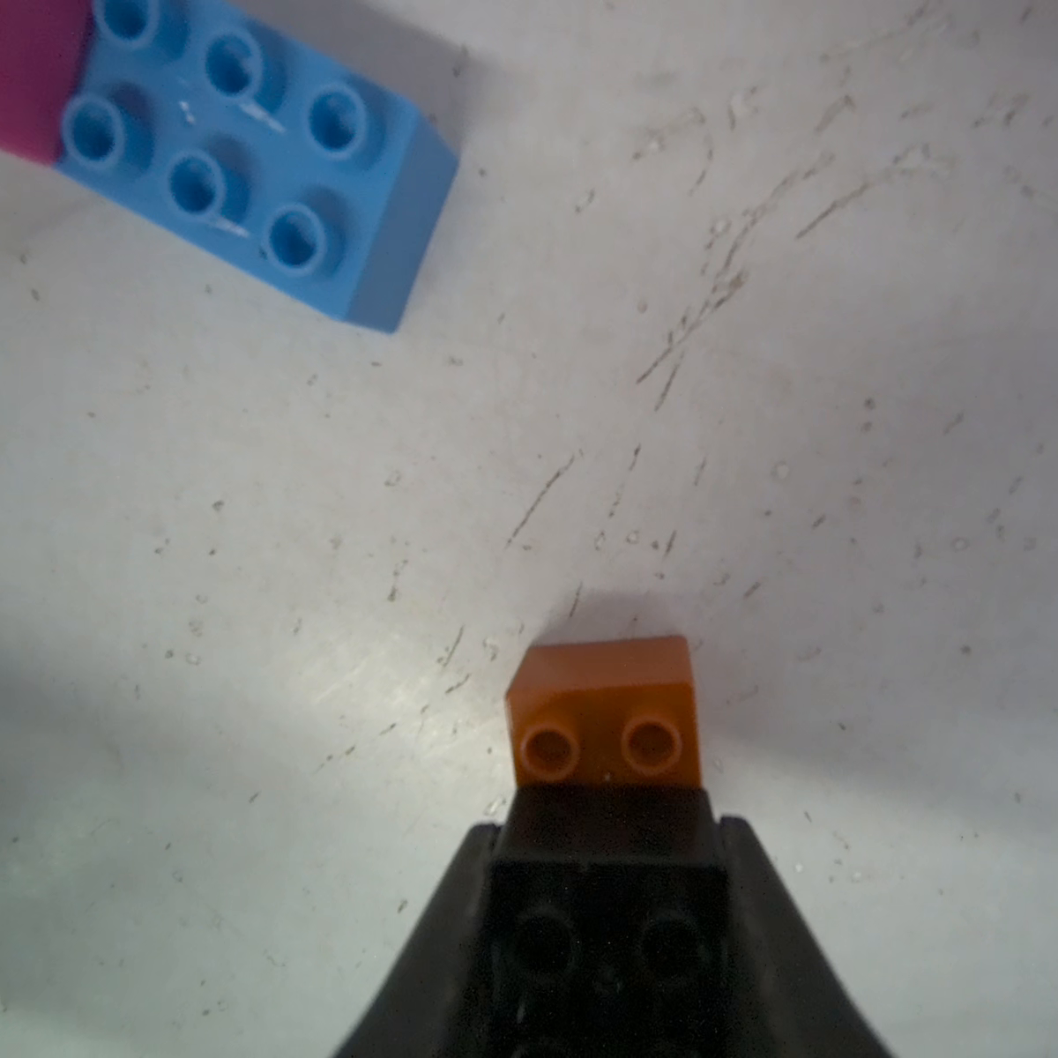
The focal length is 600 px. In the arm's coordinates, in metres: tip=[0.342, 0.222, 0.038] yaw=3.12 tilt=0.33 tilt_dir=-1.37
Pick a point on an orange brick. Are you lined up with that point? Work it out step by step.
Orange brick: pixel (607, 710)
Spot straight below the gripper: (607, 856)
Error right in the image ≈ 0.000 m
Error up in the image ≈ 0.021 m
Image right, in the arm's axes = (cos(yaw), sin(yaw)) = (cos(3.12), sin(3.12)) = (-1.000, 0.022)
Image up, in the arm's axes = (-sin(yaw), cos(yaw)) = (-0.022, -1.000)
Move = error right · image right + error up · image up = 0.000 · (-1.000, 0.022) + 0.021 · (-0.022, -1.000) = (0.000, -0.021) m
Goal = tip + move = (0.342, 0.222) + (0.000, -0.021) = (0.342, 0.201) m
Length of the move = √(0.000² + (-0.021)²) = 0.021 m
Lined up (within 0.02 m)? 0.021 ≥ 0.02, so no
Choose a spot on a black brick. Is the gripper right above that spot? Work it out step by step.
Black brick: pixel (607, 916)
Spot straight below the gripper: (607, 856)
Error right in the image ≈ 0.002 m
Error up in the image ≈ 0.004 m
Image right, in the arm's axes = (cos(yaw), sin(yaw)) = (cos(3.12), sin(3.12)) = (-1.000, 0.022)
Image up, in the arm's axes = (-sin(yaw), cos(yaw)) = (-0.022, -1.000)
Move = error right · image right + error up · image up = 0.002 · (-1.000, 0.022) + 0.004 · (-0.022, -1.000) = (-0.002, -0.004) m
Goal = tip + move = (0.342, 0.222) + (-0.002, -0.004) = (0.340, 0.218) m
Length of the move = √((-0.002)² + (-0.004)²) = 0.004 m
Lined up (within 0.02 m)? 0.004 < 0.02, so yes
